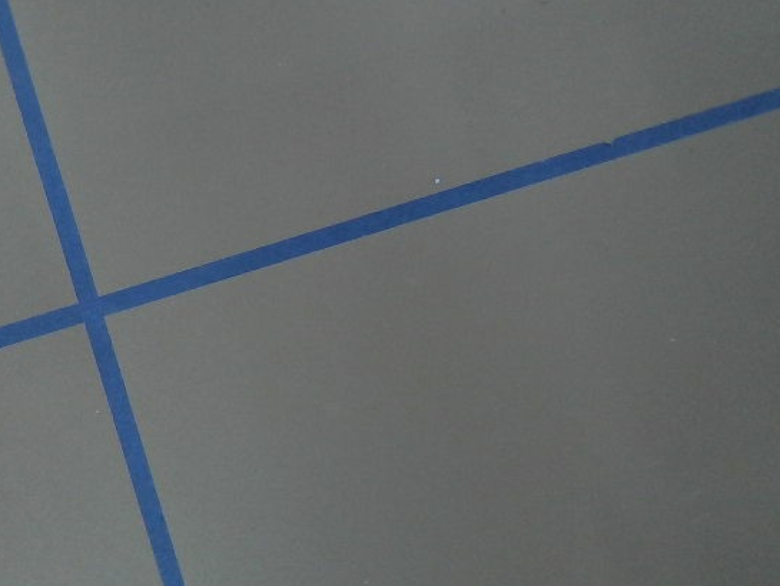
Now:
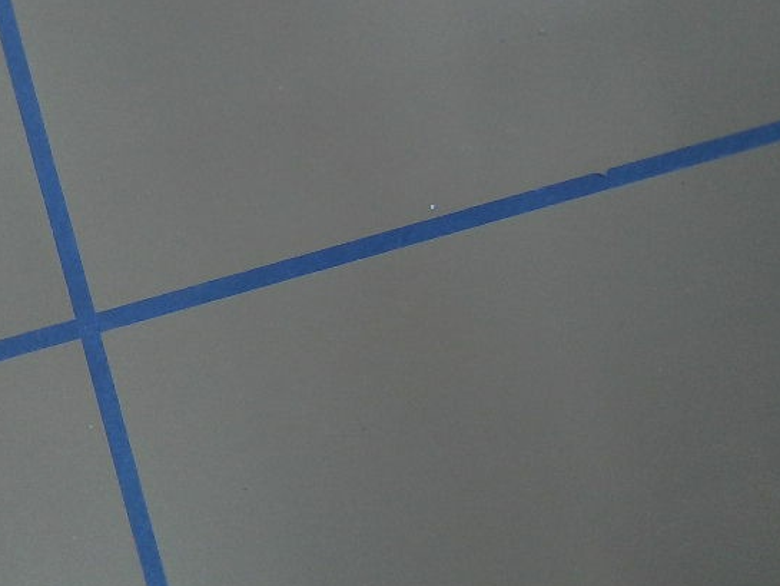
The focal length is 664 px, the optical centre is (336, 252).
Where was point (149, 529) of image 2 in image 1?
[159, 513]
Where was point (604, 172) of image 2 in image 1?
[611, 141]
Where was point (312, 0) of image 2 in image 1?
out of view
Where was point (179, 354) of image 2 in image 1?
[185, 336]
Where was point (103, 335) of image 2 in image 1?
[107, 319]
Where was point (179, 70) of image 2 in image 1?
[177, 48]
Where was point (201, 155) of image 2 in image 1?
[201, 134]
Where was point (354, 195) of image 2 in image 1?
[357, 171]
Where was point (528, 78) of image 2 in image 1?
[532, 47]
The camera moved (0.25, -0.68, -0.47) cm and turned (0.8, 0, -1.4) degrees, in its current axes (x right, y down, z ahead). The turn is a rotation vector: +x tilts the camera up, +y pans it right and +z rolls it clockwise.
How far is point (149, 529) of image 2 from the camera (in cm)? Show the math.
In image 1: (159, 513)
Lens distortion: small
Without the rotation = (159, 513) rotated by (-0.8, 0, 1.4) degrees = (152, 519)
Disparity in y = 519 - 529 = -10 px
Pixels from centre = 519 - 252 = 267 px
Depth = (focal length × move down - pixels from centre × move ahead) / disparity = (664 × (-0.68) - 267 × (-0.47)) / (-10) = (-451.52 - (-125.49)) / (-10) = -326.03 / (-10) = 32.6 cm
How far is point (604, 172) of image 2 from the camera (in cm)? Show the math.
In image 1: (611, 141)
Lens distortion: small
Without the rotation = (611, 141) rotated by (-0.8, 0, 1.4) degrees = (613, 157)
Disparity in y = 157 - 172 = -15 px
Pixels from centre = 157 - 252 = -95 px
Depth = (focal length × move down - pixels from centre × move ahead) / disparity = (664 × (-0.68) - (-95) × (-0.47)) / (-15) = (-451.52 - 44.65) / (-15) = -496.17 / (-15) = 33.1 cm
